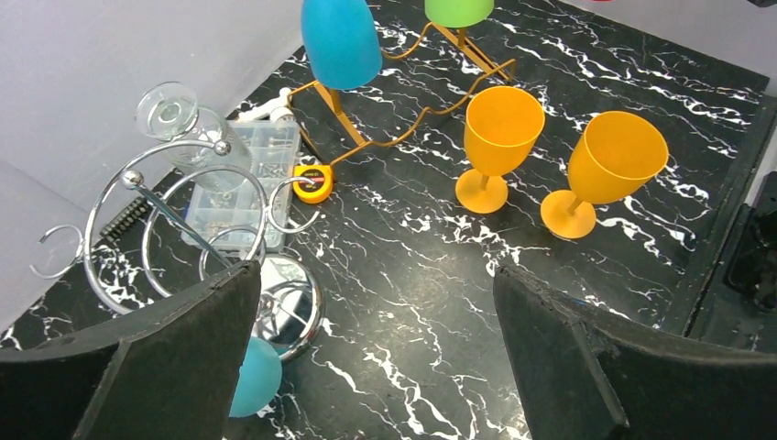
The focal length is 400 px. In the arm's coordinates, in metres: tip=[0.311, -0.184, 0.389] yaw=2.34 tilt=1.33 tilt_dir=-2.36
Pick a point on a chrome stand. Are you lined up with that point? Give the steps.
Chrome stand: at (292, 298)
Going straight down, the gripper lands at: (394, 372)
Gap right in the picture ≈ -0.129 m
Gap up in the picture ≈ 0.091 m
Picture right, in the arm's axes = (cos(yaw), sin(yaw)) = (cos(2.34), sin(2.34)) = (-0.696, 0.718)
Picture up, in the arm's axes = (-sin(yaw), cos(yaw)) = (-0.718, -0.696)
Move = gap right * picture right + gap up * picture up = -0.129 * (-0.696, 0.718) + 0.091 * (-0.718, -0.696) = (0.024, -0.156) m
New position = tip + move = (0.311, -0.184) + (0.024, -0.156) = (0.335, -0.340) m
Length of the move = sqrt(0.024^2 + (-0.156)^2) = 0.158 m
Lined up (within 0.02 m)? 0.158 >= 0.02, so no
